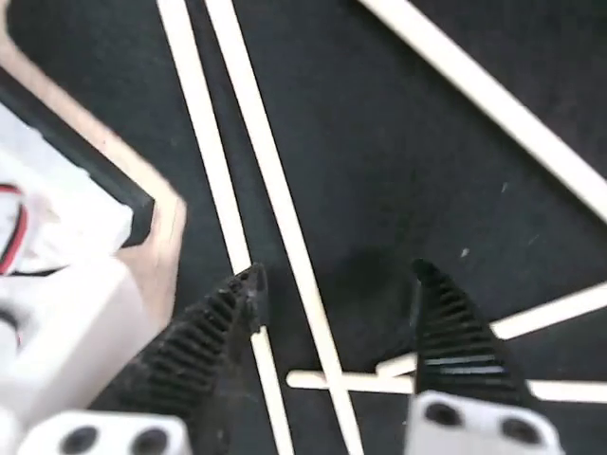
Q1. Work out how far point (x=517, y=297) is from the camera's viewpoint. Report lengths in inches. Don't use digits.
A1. Five inches.

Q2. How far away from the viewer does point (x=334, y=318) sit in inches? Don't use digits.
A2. Six inches.

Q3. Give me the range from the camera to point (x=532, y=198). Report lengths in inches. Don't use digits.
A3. Five inches.

